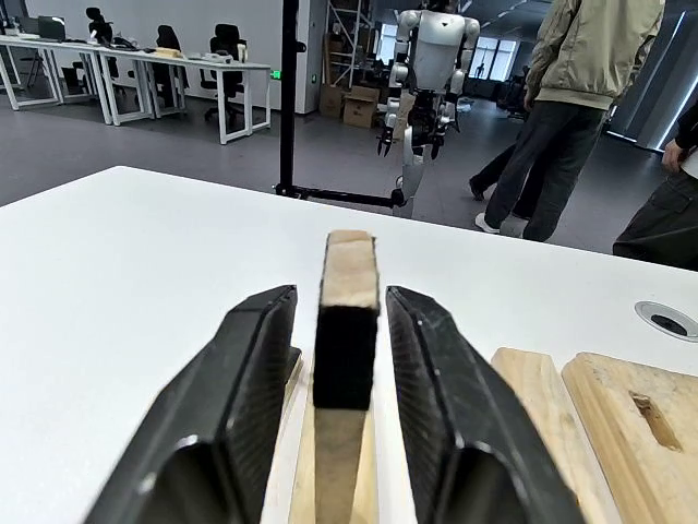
Q: If I drew a straight line from pixel (219,346) to the black-capped leg located at (351,268), how long would it be in cm? Number only.
A: 3.5
Q: I'd like the distance from the camera to the black-capped leg located at (351,268). I need it in cm. Number only.
A: 8.2
Q: From where this photo was taken, how far away is pixel (219,346) in cm? Number only.
A: 6.7
Q: Report the depth value at pixel (349,455). I need it in cm. Number only.
A: 9.0
